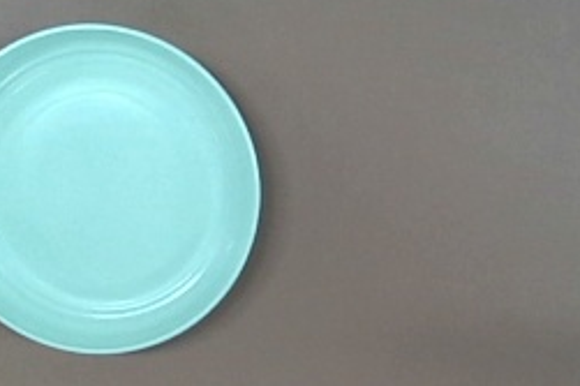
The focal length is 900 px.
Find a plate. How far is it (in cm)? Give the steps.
Position in the image: (95, 190)
Endpoints: (95, 26), (95, 352)
Span in pixels = 352 − 26 = 326 px
Real span ≈ 19.9 cm
Depth = focal length × real span ÷ span in pixels = 900 × 19.9 ÷ 326 = 54.9 cm
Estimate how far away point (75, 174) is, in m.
0.556
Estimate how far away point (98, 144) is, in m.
0.552
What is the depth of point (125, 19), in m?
0.544
